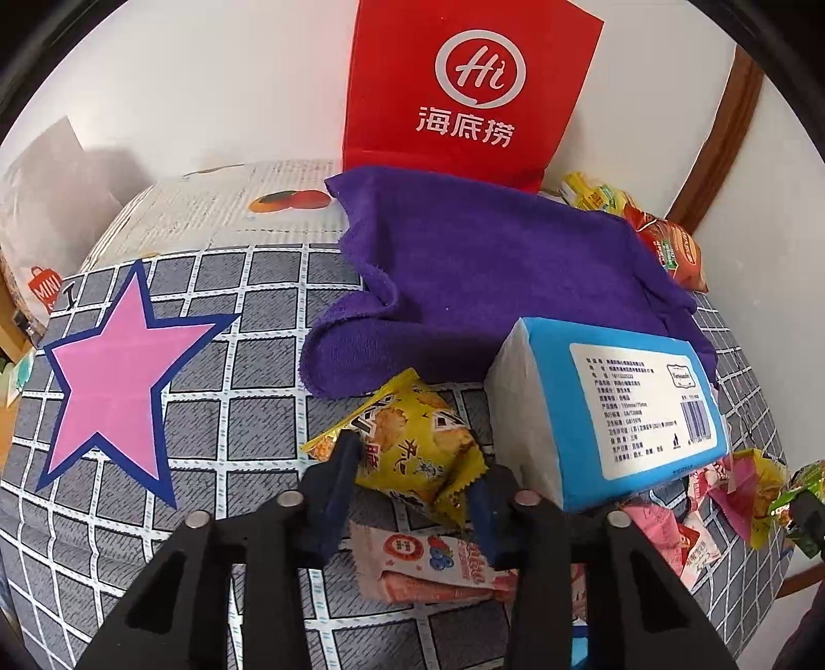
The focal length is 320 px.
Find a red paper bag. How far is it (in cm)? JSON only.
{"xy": [465, 89], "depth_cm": 20.4}
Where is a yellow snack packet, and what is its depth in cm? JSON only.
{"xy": [422, 456], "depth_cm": 11.0}
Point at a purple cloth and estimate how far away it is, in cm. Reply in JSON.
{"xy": [454, 259], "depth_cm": 24.0}
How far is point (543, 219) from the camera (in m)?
0.29
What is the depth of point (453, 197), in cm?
27.7
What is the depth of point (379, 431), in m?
0.12
